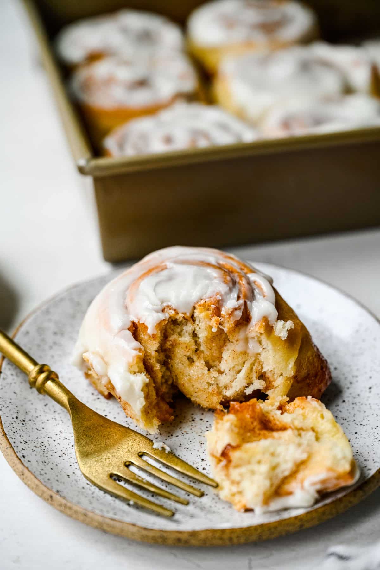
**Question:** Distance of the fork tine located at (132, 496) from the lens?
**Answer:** 317 millimeters

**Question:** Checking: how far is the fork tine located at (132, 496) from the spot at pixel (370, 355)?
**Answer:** 112 millimeters

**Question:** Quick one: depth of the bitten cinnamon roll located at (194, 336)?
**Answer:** 360 millimeters

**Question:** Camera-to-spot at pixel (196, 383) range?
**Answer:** 363 millimeters

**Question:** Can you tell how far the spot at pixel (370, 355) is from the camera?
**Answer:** 374 millimeters

